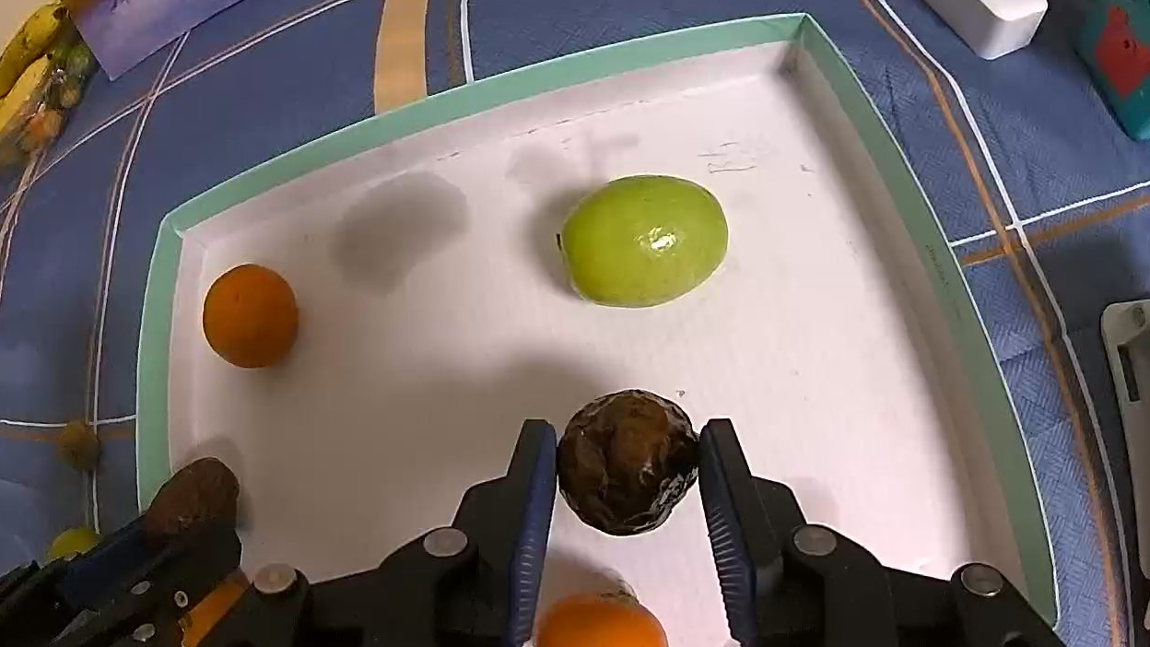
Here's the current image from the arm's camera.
If an ultrasonic sensor beside the lens pinged both, which echo would return last: the wrinkled brown fruit at [626, 454] or the green apple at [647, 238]?
[a] the wrinkled brown fruit
[b] the green apple

b

Judging sizes from this photo as if everything were the same distance away, would you underestimate or overestimate the size of the green apple relative to the wrinkled brown fruit at [626, 454]?
[a] underestimate
[b] overestimate

a

If the gripper ignored the item closer to the image's top edge, which of the wrinkled brown fruit at [626, 454] or the green apple would it pick?
[a] the green apple
[b] the wrinkled brown fruit

b

